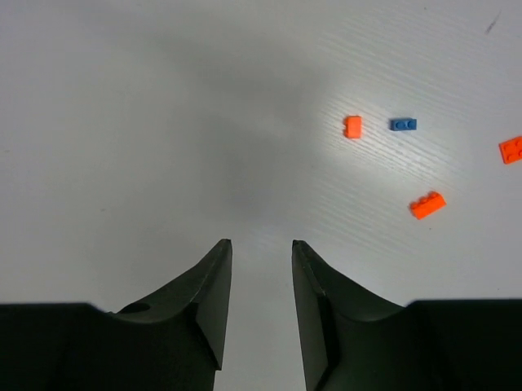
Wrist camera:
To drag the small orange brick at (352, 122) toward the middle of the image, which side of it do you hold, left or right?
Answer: left
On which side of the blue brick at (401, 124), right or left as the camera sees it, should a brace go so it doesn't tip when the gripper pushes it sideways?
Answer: right
